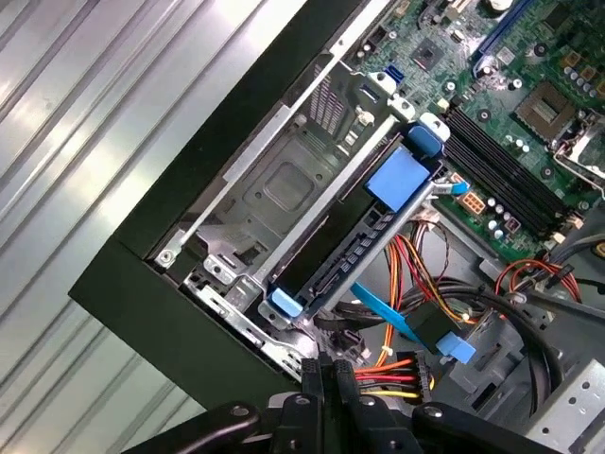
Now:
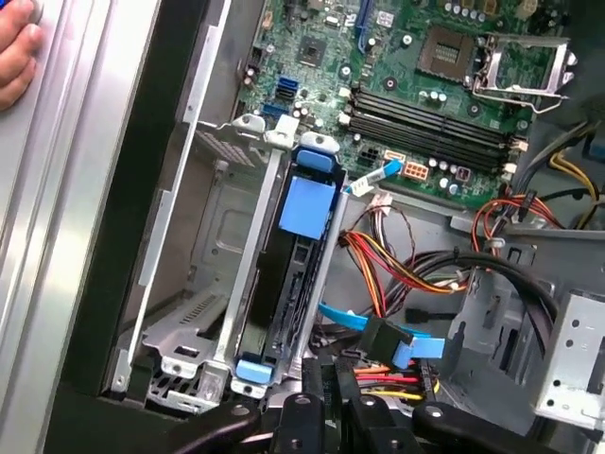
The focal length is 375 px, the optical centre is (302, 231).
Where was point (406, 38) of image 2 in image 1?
[516, 81]
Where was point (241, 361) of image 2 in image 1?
[279, 289]
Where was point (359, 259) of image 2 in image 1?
[391, 257]
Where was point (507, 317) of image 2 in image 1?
[493, 370]
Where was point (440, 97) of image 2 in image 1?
[523, 148]
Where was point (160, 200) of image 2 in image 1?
[276, 112]
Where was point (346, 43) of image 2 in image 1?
[462, 61]
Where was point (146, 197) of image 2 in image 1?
[269, 103]
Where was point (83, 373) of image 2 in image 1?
[140, 234]
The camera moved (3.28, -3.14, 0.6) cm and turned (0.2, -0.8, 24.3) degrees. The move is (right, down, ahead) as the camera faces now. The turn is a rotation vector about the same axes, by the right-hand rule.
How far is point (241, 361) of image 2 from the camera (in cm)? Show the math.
In image 1: (279, 289)
Lens distortion: small
Corrected for the turn = (279, 289) rotated by (-0.2, 0.8, -24.3) degrees = (310, 294)
Shift in x = 310 − 241 = 69 px
Pixels from centre = 310 − 302 = 8 px
Depth = (focal length × move right − pixels from centre × move ahead) ÷ shift = (375 × 3.28 − 8 × 0.6) ÷ 69 = (1230 − 4.8) ÷ 69 = 1225.2 ÷ 69 = 17.8 cm
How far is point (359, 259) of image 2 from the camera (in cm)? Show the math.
In image 1: (391, 257)
Lens distortion: small
Corrected for the turn = (391, 257) rotated by (-0.2, 0.8, -24.3) degrees = (400, 218)
Shift in x = 400 − 359 = 41 px
Pixels from centre = 400 − 302 = 98 px
Depth = (focal length × move right − pixels from centre × move ahead) ÷ shift = (375 × 3.28 − 98 × 0.6) ÷ 41 = (1230 − 58.8) ÷ 41 = 1171.2 ÷ 41 = 28.6 cm
